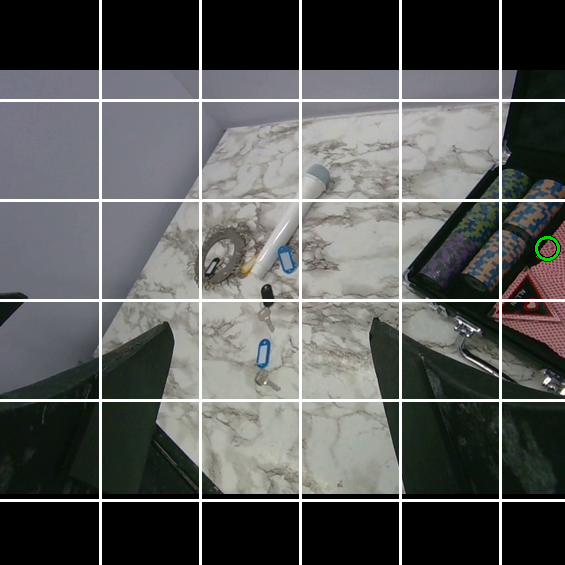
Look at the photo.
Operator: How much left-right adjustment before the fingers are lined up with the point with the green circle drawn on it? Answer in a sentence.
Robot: I need to move sideways to line up with the point with the green circle drawn on it, and the move is 30.1 cm to the right.
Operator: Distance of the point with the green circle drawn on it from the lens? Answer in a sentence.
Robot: Measured from the camera, the point with the green circle drawn on it is 38.3 cm away.
